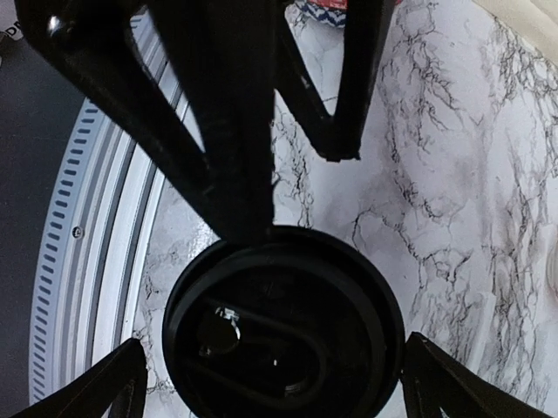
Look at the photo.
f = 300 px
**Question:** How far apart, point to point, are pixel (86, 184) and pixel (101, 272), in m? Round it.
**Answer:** 0.08

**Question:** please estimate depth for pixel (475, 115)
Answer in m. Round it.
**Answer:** 0.22

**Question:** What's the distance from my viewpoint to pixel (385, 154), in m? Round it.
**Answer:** 0.22

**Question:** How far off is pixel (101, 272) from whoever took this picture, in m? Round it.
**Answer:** 0.22

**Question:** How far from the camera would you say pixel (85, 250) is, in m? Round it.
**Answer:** 0.23

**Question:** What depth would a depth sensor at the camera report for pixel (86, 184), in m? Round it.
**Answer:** 0.24

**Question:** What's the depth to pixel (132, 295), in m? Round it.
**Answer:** 0.22

